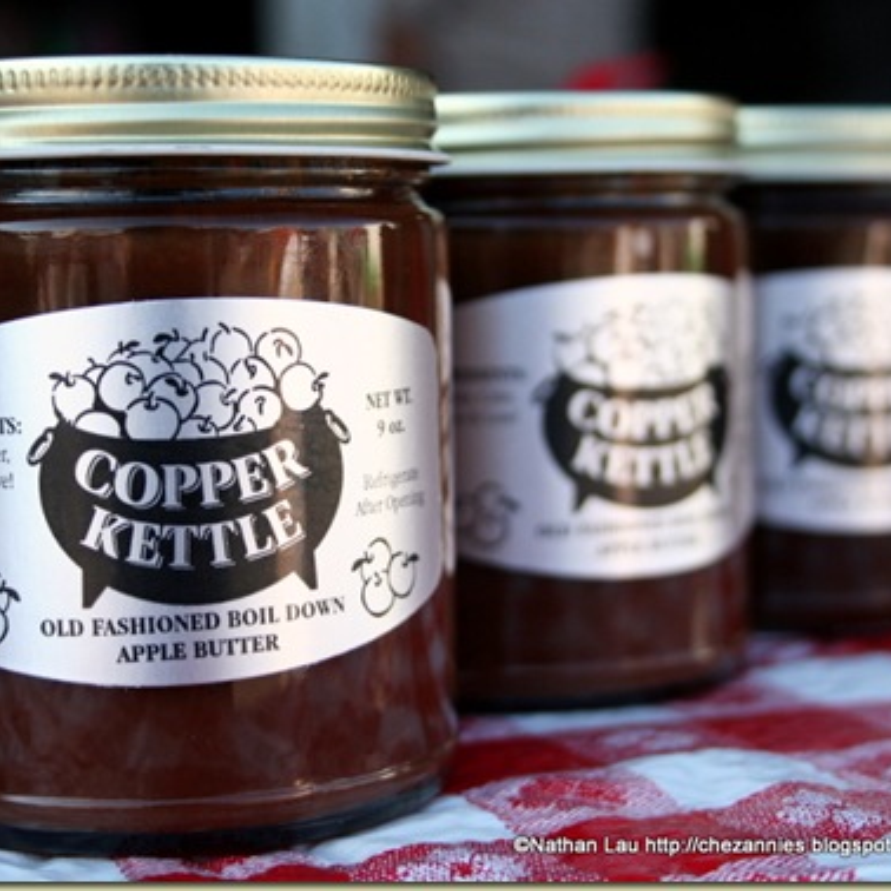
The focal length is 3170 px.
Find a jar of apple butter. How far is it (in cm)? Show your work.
Position in the image: (163, 446)
Edge pixels: (149, 57), (177, 849)
Apparent size = √((177 - 149)² + (849 - 57)²) = 792 px
True size ≈ 10.1 cm
Distance from the camera = focal length × true size / apparent size = 3170 × 10.1 / 792 = 40.4 cm
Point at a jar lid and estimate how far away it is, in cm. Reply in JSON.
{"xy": [147, 109], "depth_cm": 39.4}
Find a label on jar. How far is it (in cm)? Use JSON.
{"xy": [175, 486], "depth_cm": 39.8}
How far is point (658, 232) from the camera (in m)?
0.470
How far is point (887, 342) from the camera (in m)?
0.521
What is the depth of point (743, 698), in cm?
49.0
